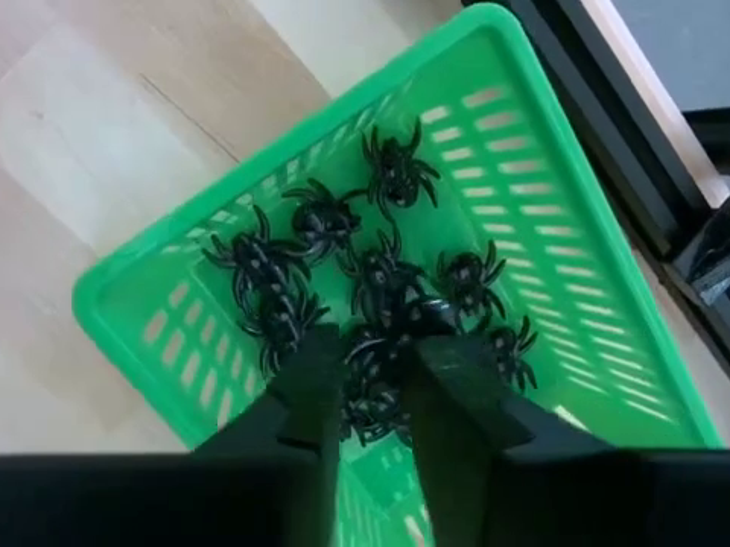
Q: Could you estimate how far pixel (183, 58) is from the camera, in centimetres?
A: approximately 14.4 cm
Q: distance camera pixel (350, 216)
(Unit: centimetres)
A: approximately 16.1 cm
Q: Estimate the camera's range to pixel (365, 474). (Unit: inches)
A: approximately 7.3 in
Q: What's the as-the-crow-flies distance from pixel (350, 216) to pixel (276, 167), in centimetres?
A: approximately 6.1 cm
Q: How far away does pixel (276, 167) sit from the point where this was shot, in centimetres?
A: approximately 10.2 cm
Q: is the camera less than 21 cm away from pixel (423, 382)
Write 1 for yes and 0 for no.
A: 1
